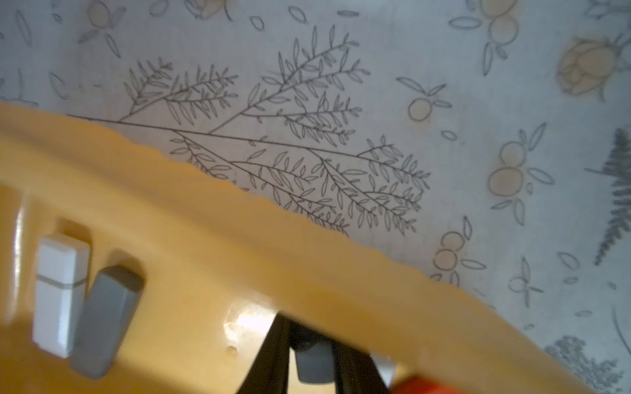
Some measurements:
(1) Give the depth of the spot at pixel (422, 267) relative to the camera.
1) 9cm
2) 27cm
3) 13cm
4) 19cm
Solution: 1
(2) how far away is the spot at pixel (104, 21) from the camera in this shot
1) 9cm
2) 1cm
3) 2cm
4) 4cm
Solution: 1
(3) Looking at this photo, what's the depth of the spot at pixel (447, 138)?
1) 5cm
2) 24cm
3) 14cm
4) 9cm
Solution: 4
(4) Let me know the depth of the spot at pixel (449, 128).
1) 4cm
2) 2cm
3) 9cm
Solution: 3
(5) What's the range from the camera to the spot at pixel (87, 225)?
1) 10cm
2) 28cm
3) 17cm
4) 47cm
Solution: 1
